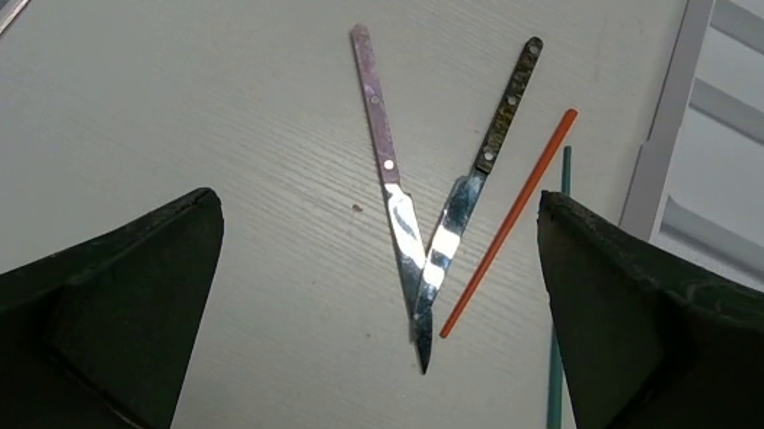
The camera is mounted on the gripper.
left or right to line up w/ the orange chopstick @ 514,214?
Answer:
right
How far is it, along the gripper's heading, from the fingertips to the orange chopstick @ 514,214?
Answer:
12.7 centimeters
